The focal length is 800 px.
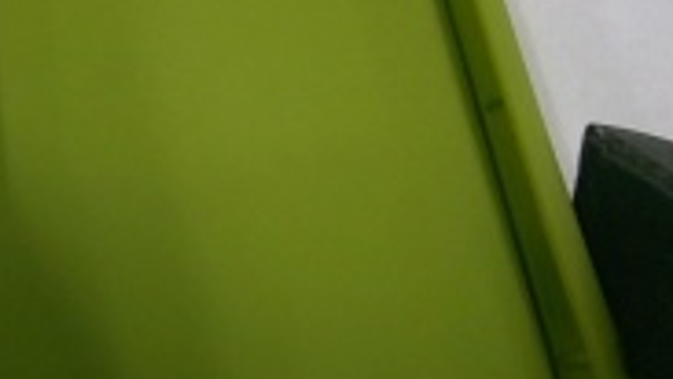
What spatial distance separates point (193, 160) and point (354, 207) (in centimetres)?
1.9

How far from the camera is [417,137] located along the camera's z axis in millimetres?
99

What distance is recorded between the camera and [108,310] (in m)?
0.085

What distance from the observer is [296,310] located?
9.0 cm

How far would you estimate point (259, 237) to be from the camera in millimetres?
91

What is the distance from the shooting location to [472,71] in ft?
0.334

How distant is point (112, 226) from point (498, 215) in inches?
1.74

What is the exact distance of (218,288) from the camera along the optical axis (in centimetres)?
8.9

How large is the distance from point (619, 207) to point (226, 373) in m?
0.044

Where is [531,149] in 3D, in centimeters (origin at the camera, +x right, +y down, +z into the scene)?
(2.1, -0.5, 9.6)

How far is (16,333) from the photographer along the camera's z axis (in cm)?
8.2

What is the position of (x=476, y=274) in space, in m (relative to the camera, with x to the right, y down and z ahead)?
(0.015, 0.009, 0.095)

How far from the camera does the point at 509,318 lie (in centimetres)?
9.5

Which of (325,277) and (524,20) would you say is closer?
(325,277)

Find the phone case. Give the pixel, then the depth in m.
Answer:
(226,137), 0.094 m

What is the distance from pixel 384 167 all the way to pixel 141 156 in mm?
28
